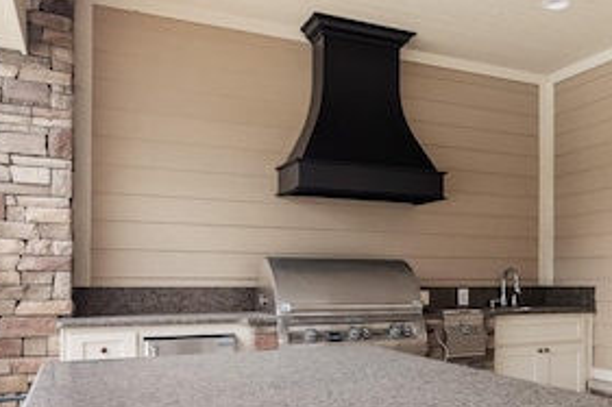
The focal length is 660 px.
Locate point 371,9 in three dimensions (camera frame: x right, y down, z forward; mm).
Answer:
(396, -1078, 3915)

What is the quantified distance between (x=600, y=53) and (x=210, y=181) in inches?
102

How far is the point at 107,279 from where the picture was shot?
3836 millimetres

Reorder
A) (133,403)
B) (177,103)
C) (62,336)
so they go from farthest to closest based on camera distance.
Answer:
(177,103), (62,336), (133,403)

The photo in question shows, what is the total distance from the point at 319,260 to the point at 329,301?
0.40 m

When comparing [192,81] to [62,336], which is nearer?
[62,336]

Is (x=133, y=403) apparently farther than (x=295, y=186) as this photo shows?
No

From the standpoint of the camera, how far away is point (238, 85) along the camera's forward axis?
414 cm

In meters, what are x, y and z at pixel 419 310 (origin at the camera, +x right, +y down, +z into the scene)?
(0.67, 0.63, 3.82)

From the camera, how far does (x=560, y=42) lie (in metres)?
4.14

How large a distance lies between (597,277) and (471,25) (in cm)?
179

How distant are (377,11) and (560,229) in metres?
1.96

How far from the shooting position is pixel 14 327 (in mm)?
3471

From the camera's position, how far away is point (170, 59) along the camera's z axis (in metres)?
4.07

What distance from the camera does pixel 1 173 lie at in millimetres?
3559

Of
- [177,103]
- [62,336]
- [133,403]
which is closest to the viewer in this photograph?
[133,403]

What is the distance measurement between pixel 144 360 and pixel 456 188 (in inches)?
121

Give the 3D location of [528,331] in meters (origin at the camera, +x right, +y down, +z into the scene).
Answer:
(1.41, 0.81, 3.99)

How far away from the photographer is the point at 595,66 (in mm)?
4260

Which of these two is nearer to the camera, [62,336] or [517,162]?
[62,336]

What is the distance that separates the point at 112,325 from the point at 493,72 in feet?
9.71

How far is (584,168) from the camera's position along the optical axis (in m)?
4.30

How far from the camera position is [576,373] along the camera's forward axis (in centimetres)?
402
